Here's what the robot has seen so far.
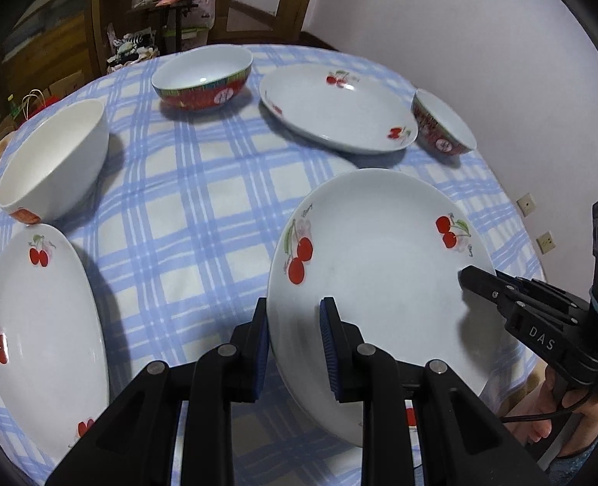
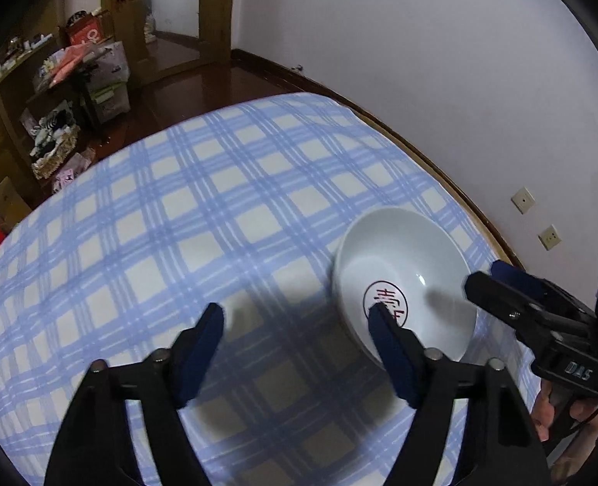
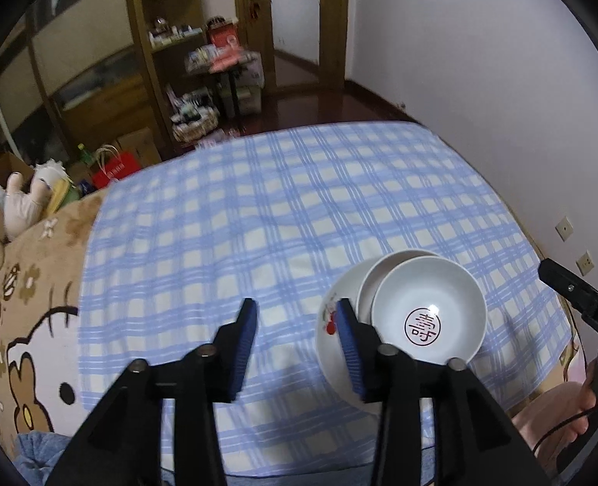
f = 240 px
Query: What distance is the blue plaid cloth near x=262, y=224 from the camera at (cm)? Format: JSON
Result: {"value_cm": 33.9}
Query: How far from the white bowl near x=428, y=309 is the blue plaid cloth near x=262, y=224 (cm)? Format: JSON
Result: {"value_cm": 24.5}
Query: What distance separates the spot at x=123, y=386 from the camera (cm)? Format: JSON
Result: {"value_cm": 5.0}
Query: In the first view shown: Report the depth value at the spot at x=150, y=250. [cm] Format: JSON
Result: {"value_cm": 14.6}
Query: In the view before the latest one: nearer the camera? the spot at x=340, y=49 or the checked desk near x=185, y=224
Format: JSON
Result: {"value": "checked desk near x=185, y=224"}
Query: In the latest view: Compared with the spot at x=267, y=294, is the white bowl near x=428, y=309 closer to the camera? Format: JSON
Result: {"value": true}
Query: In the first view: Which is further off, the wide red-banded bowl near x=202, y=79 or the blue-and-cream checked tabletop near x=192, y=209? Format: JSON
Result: {"value": "wide red-banded bowl"}
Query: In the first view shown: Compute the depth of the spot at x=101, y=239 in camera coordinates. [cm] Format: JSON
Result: {"value_cm": 13.7}
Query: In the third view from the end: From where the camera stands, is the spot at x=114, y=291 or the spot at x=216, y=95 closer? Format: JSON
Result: {"value": "spot at x=114, y=291"}
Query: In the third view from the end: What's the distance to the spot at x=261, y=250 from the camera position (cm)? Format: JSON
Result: {"value_cm": 16.6}
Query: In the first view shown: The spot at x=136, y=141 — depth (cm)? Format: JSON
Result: {"value_cm": 17.7}
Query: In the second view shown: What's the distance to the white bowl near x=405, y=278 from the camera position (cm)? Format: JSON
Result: {"value_cm": 17.6}
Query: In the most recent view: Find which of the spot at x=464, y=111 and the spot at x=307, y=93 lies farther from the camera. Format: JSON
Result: {"value": "spot at x=307, y=93"}
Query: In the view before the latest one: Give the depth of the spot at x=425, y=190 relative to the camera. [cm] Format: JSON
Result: {"value_cm": 25.2}
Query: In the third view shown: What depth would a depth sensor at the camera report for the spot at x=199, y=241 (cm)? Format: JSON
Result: {"value_cm": 34.1}
